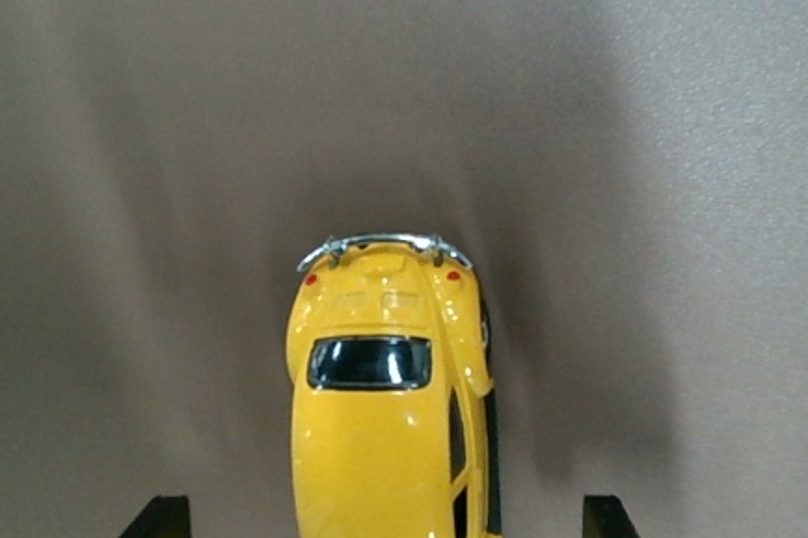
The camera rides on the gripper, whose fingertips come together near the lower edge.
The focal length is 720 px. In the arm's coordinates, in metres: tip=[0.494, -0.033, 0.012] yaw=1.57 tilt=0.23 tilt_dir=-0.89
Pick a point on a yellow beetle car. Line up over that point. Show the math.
Yellow beetle car: at (391, 468)
Going straight down, the gripper lands at: (386, 515)
Error right in the image ≈ 0.005 m
Error up in the image ≈ 0.021 m
Image right, in the arm's axes = (cos(yaw), sin(yaw)) = (cos(1.57), sin(1.57)) = (0.001, 1.000)
Image up, in the arm's axes = (-sin(yaw), cos(yaw)) = (-1.000, 0.001)
Move = error right × image right + error up × image up = 0.005 × (0.001, 1.000) + 0.021 × (-1.000, 0.001) = (-0.021, 0.005) m
New position = tip + move = (0.494, -0.033) + (-0.021, 0.005) = (0.473, -0.028) m
Length of the move = √((-0.021)² + 0.005²) = 0.022 m
Lined up before the move (within 0.02 m)? 0.022 ≥ 0.02, so no
